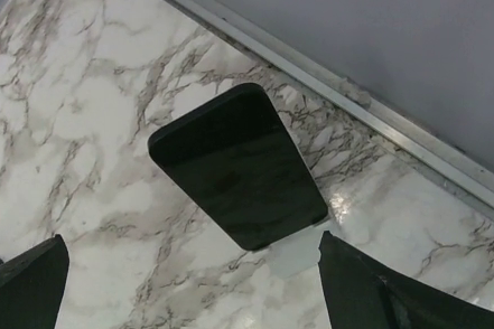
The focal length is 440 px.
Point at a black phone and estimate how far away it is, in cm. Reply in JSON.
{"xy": [231, 154], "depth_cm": 24.8}
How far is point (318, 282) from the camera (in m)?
0.364
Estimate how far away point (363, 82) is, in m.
0.381
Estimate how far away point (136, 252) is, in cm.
42.2
